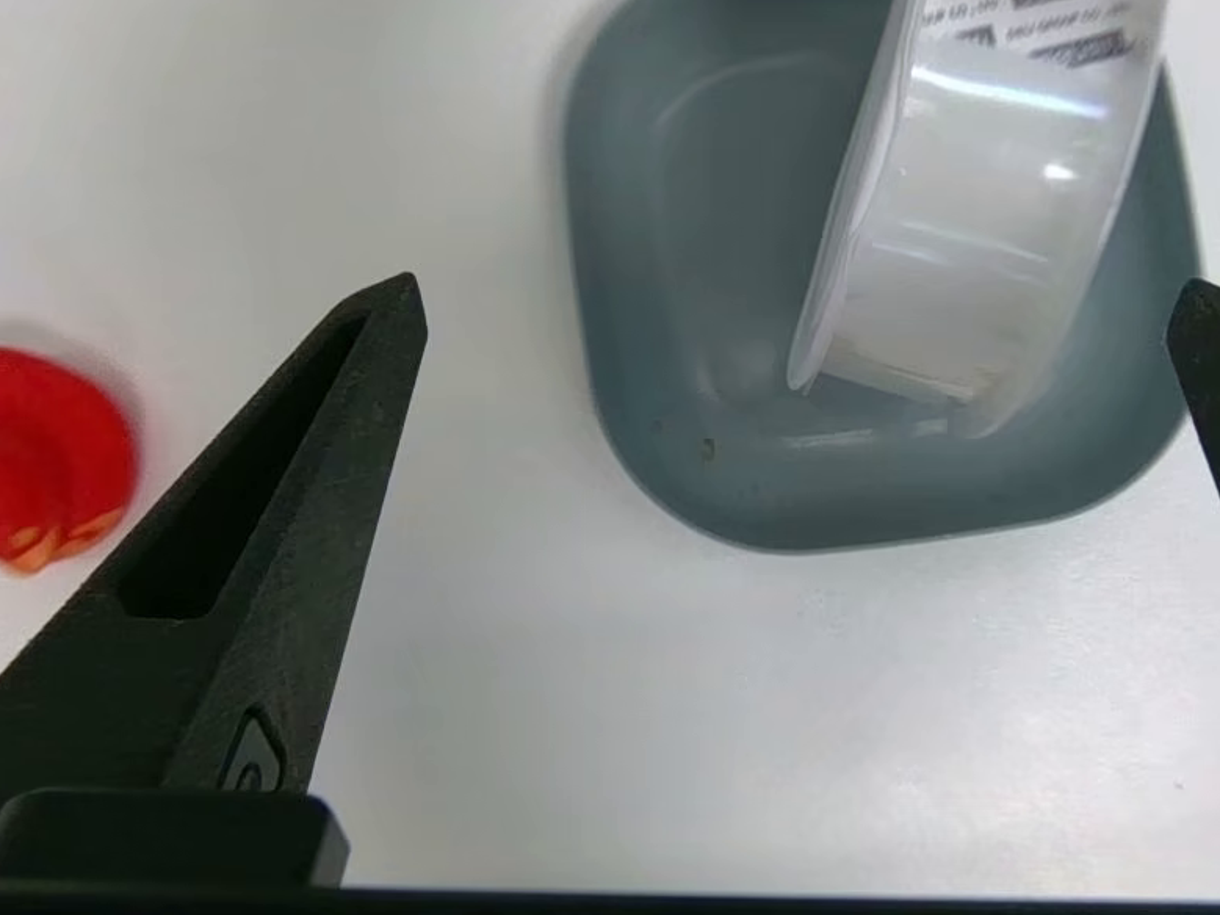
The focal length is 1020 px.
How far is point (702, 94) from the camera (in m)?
0.254
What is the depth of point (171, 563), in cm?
8.1
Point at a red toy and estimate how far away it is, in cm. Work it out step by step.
Position in the image: (25, 455)
Edge pixels: (20, 570), (33, 356)
Apparent size = √((33 - 20)² + (570 - 356)²) = 214 px
Real size ≈ 4.9 cm
Distance = focal length × real size / apparent size = 1020 × 4.9 / 214 = 23.4 cm
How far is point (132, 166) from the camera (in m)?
0.262
